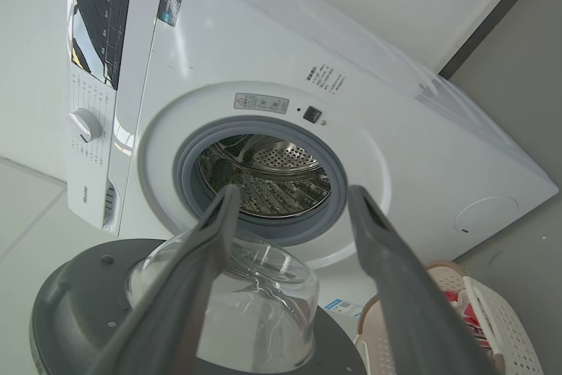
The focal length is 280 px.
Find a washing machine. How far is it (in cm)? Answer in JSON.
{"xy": [238, 88], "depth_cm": 41.1}
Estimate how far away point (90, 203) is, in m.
0.605
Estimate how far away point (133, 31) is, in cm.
36.5
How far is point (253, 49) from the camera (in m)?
0.359
